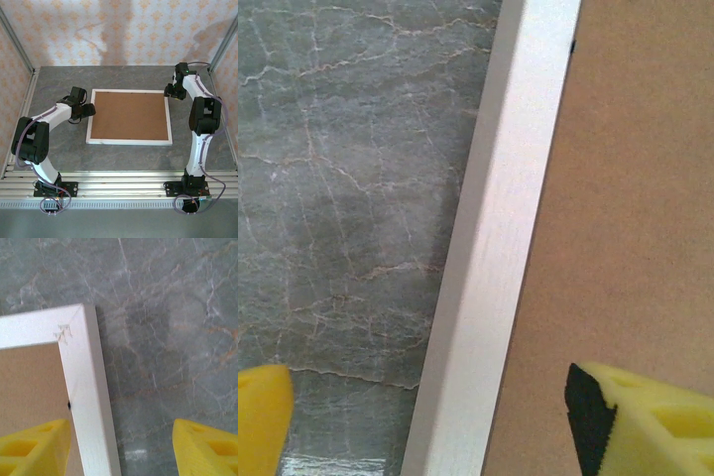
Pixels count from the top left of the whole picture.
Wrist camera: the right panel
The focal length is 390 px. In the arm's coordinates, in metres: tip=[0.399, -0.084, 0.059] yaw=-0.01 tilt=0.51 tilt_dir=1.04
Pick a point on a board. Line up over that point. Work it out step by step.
Board: at (647, 199)
Going straight down, the gripper lands at: (423, 376)
Error right in the picture ~ 0.096 m
Error up in the picture ~ 0.049 m
Picture right, in the arm's axes = (cos(yaw), sin(yaw)) = (cos(-0.01), sin(-0.01)) = (1.000, -0.010)
Picture up, in the arm's axes = (-sin(yaw), cos(yaw)) = (0.010, 1.000)
Move = error right * picture right + error up * picture up = 0.096 * (1.000, -0.010) + 0.049 * (0.010, 1.000) = (0.096, 0.048) m
Target = tip + move = (0.399, -0.084) + (0.096, 0.048) = (0.495, -0.036) m
Distance to move = sqrt(0.096**2 + 0.048**2) = 0.107 m
Lined up before the move (within 0.02 m)? 0.107 >= 0.02, so no
